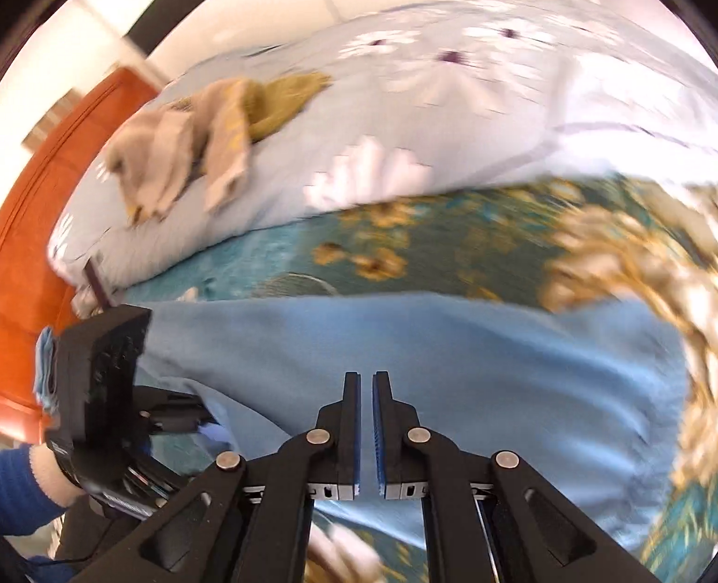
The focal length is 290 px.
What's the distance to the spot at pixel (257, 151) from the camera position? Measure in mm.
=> Looks like 316 mm.
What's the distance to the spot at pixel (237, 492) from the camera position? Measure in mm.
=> Looks like 53 mm.
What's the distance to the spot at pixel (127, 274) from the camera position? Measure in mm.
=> Looks like 442 mm.
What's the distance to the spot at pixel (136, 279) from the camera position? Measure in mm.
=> Looks like 441 mm.
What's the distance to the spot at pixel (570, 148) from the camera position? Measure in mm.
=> Looks like 171 mm.
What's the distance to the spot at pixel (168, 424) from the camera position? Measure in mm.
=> Looks like 142 mm.
